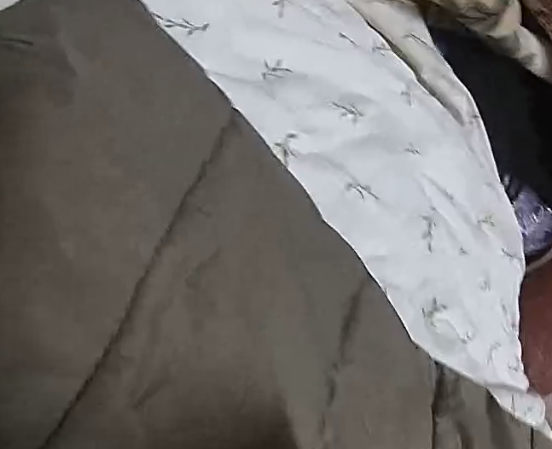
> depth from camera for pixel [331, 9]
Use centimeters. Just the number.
34.2
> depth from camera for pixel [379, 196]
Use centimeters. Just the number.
29.7
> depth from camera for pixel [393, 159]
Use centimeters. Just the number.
32.6
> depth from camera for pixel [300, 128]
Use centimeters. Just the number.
26.5
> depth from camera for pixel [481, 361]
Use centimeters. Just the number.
33.8
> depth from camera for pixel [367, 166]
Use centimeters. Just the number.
30.0
